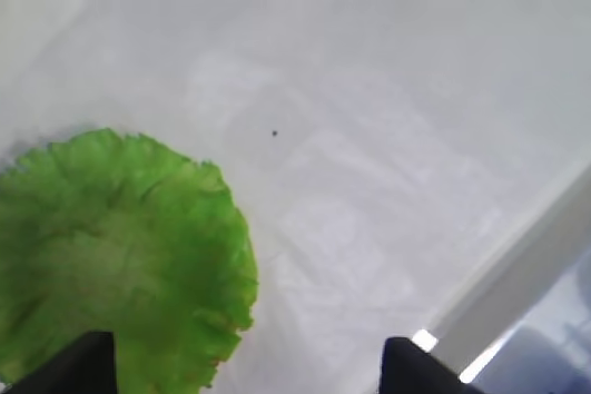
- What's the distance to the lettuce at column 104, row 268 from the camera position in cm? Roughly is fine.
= 21
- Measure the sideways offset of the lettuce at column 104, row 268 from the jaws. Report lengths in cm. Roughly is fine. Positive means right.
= -6
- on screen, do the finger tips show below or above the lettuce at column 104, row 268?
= below
